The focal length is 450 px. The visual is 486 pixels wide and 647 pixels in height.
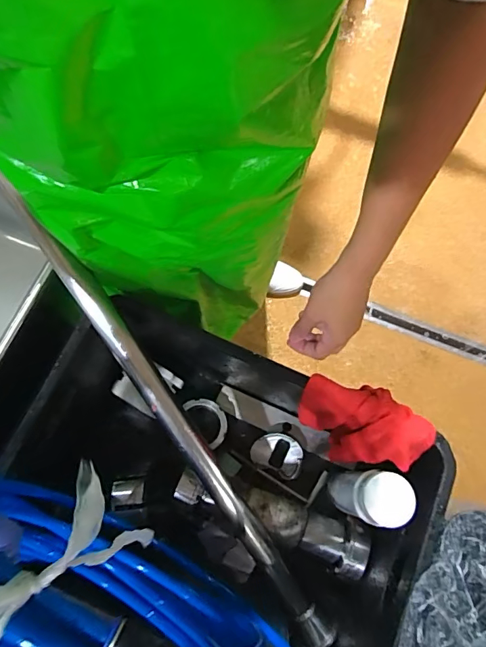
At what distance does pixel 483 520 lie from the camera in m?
0.527

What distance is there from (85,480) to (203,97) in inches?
9.99

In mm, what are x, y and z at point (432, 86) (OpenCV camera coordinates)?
(143, -179, 344)

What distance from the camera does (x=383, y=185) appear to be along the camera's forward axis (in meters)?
0.399

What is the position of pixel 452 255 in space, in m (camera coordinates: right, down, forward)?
(0.660, -0.215, 1.429)

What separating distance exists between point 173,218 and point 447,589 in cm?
49.8

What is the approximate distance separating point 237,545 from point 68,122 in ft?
2.253

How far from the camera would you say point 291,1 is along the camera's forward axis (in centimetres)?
20.9

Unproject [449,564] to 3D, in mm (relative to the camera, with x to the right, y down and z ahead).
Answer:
(238, 278, 514)

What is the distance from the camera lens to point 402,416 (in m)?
0.561

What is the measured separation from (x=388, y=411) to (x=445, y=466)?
99 millimetres

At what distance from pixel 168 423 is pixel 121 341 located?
0.126 metres

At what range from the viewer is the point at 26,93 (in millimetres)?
228

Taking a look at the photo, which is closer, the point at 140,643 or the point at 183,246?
the point at 140,643

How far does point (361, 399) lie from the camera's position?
0.572 m

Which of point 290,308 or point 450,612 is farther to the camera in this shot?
point 290,308

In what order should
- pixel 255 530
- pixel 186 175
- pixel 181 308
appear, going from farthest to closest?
pixel 181 308 > pixel 255 530 > pixel 186 175

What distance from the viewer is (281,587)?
2.138 feet

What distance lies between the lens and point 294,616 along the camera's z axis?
0.661 metres

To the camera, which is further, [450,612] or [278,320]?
[278,320]

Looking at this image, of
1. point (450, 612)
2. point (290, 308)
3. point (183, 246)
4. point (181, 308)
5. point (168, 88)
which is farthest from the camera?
point (290, 308)

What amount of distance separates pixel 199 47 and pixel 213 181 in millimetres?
139

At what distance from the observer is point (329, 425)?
621 millimetres
